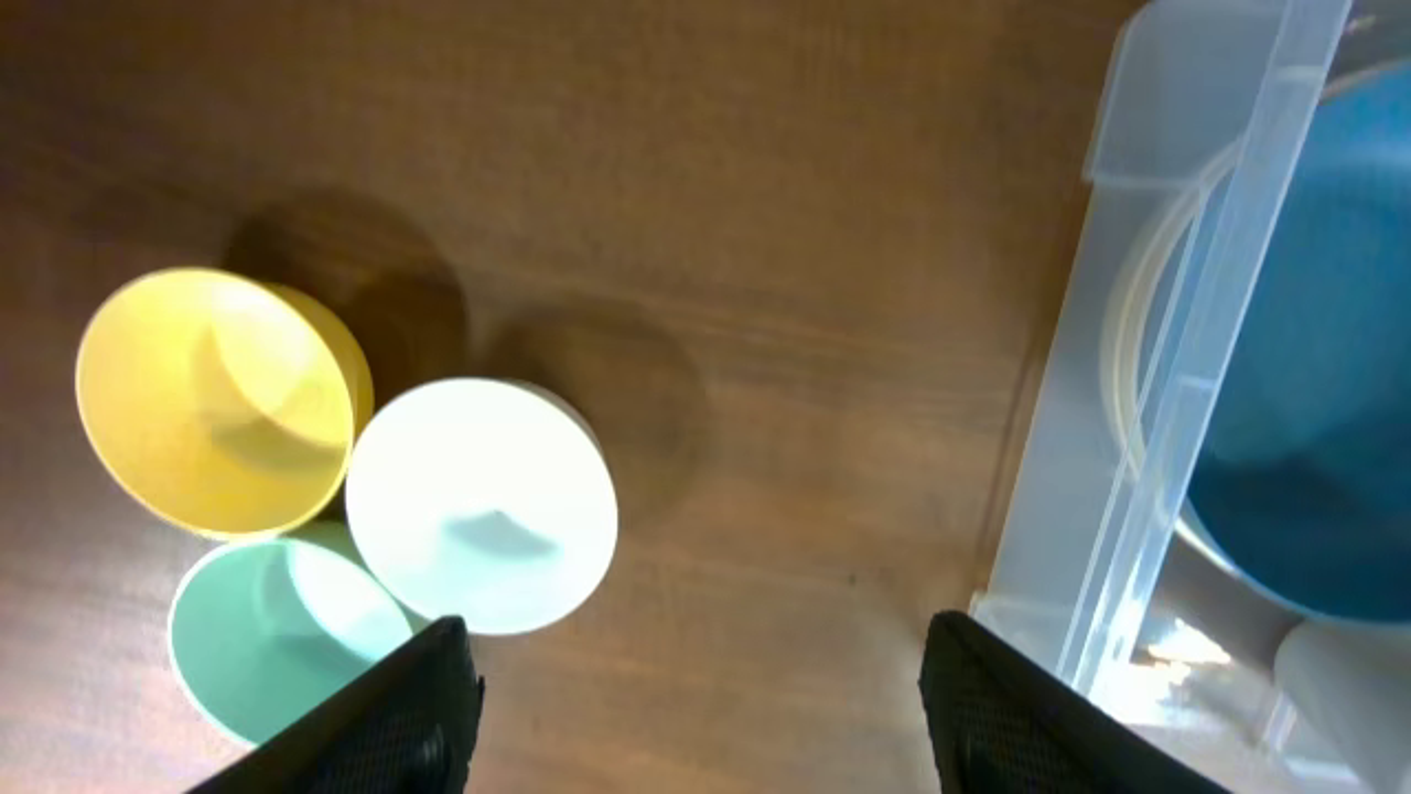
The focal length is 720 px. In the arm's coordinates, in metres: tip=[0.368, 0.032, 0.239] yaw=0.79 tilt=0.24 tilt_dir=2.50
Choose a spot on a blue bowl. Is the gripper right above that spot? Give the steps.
Blue bowl: pixel (1301, 484)
Going straight down, the gripper lands at: (724, 353)
Gap right in the picture: about 0.256 m
Gap up in the picture: about -0.049 m
Picture right, in the arm's axes = (cos(yaw), sin(yaw)) = (cos(0.79), sin(0.79)) = (0.704, 0.710)
Picture up, in the arm's axes = (-sin(yaw), cos(yaw)) = (-0.710, 0.704)
Move = gap right * picture right + gap up * picture up = 0.256 * (0.704, 0.710) + (-0.049) * (-0.710, 0.704) = (0.215, 0.147) m
New position = tip + move = (0.368, 0.032) + (0.215, 0.147) = (0.583, 0.179) m
Distance to move = sqrt(0.215^2 + 0.147^2) = 0.260 m
Lined up (within 0.02 m)? 0.260 >= 0.02, so no
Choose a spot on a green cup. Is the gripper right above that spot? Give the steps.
Green cup: pixel (287, 620)
Going straight down, the gripper lands at: (724, 353)
Gap right in the picture: about -0.230 m
Gap up in the picture: about -0.148 m
Picture right, in the arm's axes = (cos(yaw), sin(yaw)) = (cos(0.79), sin(0.79)) = (0.704, 0.710)
Picture up, in the arm's axes = (-sin(yaw), cos(yaw)) = (-0.710, 0.704)
Move = gap right * picture right + gap up * picture up = -0.230 * (0.704, 0.710) + (-0.148) * (-0.710, 0.704) = (-0.057, -0.267) m
New position = tip + move = (0.368, 0.032) + (-0.057, -0.267) = (0.311, -0.235) m
Distance to move = sqrt((-0.057)^2 + (-0.267)^2) = 0.273 m
Lined up (within 0.02 m)? 0.273 >= 0.02, so no
